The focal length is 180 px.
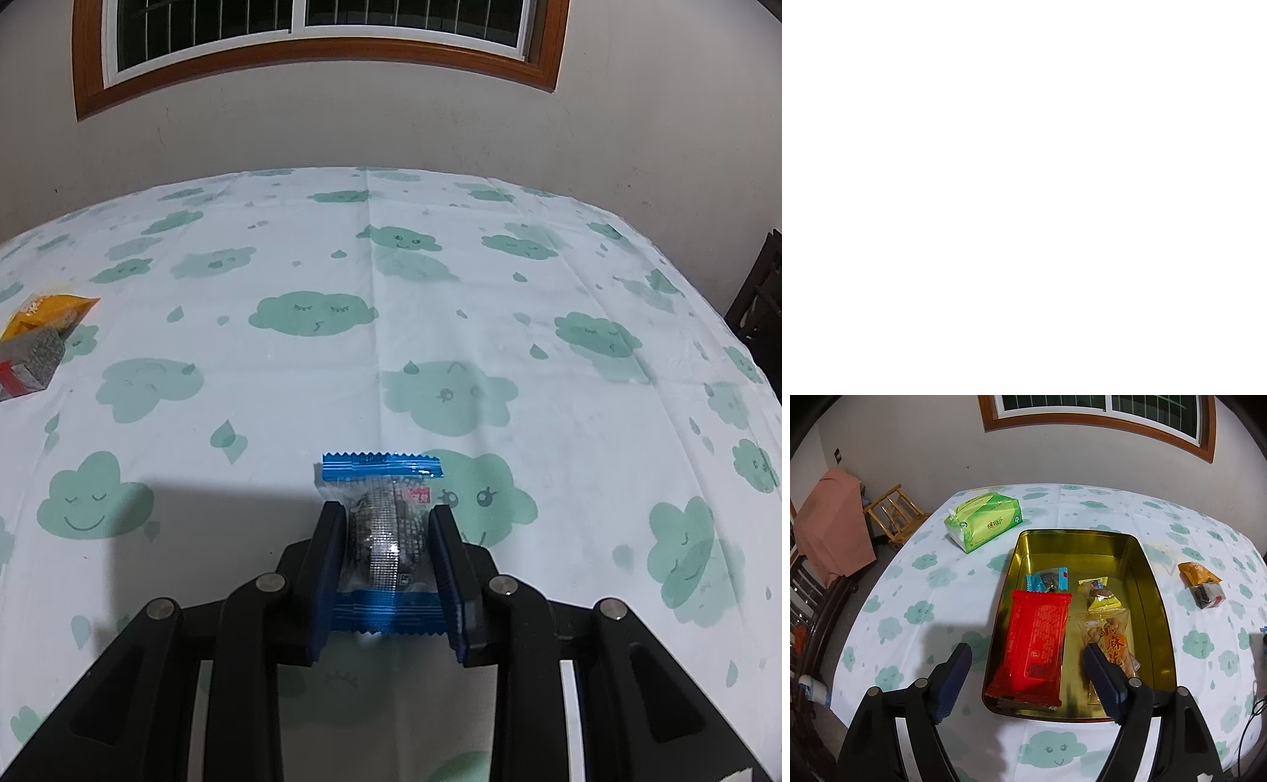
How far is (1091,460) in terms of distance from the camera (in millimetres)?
835

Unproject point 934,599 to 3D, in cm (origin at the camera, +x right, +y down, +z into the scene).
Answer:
(-14.8, 0.5, 26.4)

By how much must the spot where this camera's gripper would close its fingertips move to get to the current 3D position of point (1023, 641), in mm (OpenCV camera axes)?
(-3, 3, 27)

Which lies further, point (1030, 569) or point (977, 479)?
point (977, 479)

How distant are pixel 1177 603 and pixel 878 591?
0.555 metres

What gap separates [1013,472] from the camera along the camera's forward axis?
0.993 meters

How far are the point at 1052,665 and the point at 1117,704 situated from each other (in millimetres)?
83

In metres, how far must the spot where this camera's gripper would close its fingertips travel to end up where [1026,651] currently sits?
0.024

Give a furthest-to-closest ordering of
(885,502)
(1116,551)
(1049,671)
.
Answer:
1. (885,502)
2. (1116,551)
3. (1049,671)

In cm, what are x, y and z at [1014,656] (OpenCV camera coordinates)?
(-1.2, 5.0, 15.0)

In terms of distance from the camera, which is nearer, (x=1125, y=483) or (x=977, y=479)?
(x=1125, y=483)

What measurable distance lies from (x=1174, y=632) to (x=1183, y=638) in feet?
0.056

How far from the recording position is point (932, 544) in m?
0.362

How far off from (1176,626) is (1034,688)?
0.210 m

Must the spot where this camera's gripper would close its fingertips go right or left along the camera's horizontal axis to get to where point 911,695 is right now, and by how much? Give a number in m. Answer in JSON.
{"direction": "left", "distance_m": 0.049}

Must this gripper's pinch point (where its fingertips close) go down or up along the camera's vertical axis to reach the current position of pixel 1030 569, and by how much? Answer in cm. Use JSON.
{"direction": "up", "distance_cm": 7.6}

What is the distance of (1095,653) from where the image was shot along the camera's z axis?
0.093 m

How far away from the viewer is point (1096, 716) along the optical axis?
150mm

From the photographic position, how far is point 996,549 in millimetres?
316

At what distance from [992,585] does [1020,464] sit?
1.070 metres

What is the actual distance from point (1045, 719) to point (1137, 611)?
0.177 meters

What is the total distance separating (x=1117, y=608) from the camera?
0.201 m

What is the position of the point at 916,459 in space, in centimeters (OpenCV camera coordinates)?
(-86.3, -107.4, 92.4)

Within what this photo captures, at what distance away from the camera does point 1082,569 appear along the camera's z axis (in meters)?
0.262

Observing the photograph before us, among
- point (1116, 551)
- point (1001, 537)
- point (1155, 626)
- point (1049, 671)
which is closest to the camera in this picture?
point (1049, 671)

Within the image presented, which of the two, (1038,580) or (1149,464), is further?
(1149,464)

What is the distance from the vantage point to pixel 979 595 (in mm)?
259
